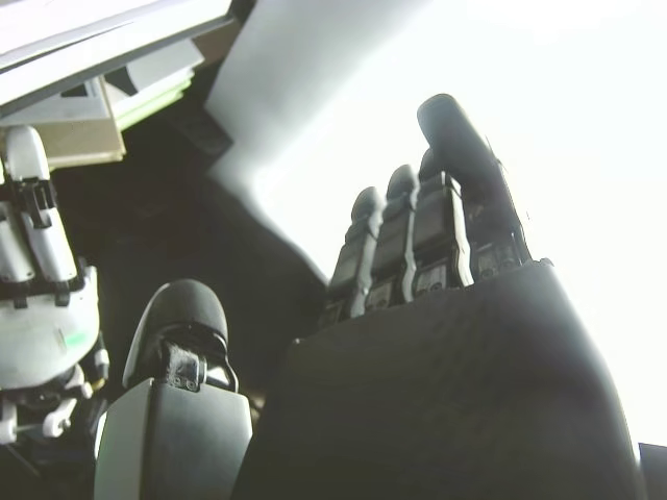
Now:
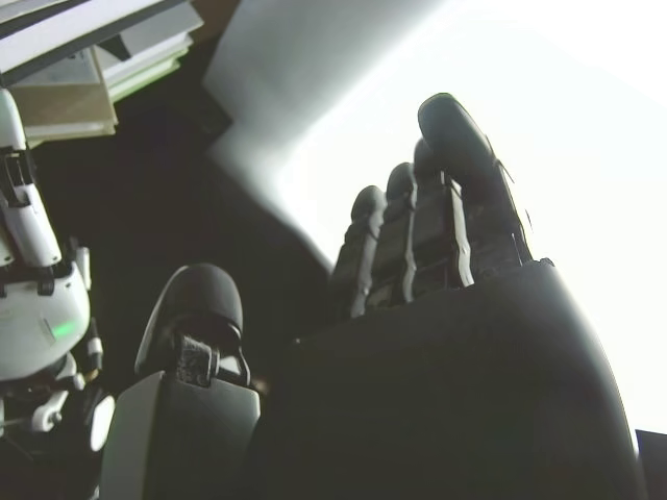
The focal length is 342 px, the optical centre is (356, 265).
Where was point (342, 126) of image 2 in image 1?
[336, 145]
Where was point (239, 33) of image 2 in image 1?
[238, 61]
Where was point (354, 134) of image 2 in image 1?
[348, 153]
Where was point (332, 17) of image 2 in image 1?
[325, 45]
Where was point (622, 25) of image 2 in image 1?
[590, 49]
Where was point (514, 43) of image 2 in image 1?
[493, 67]
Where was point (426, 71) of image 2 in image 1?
[413, 94]
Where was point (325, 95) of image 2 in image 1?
[320, 116]
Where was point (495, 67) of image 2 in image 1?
[476, 89]
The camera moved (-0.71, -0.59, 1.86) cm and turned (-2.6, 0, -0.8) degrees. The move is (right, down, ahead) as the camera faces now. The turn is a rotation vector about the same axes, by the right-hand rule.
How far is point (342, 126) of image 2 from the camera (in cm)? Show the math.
Same point in image 1: (336, 145)
Lens distortion: small
With the camera's turn undone = (336, 145) rotated by (2.6, 0, 0.8) degrees = (337, 127)
Parallax in x = 337 - 342 = -5 px, too small to triangulate
Depth ≈ 48.4 cm
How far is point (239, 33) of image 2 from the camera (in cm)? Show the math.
Same point in image 1: (238, 61)
Lens distortion: small
With the camera's turn undone = (238, 61) rotated by (2.6, 0, 0.8) degrees = (238, 38)
Parallax in y = 38 - 33 = 5 px, too small to triangulate
Depth ≈ 45.2 cm
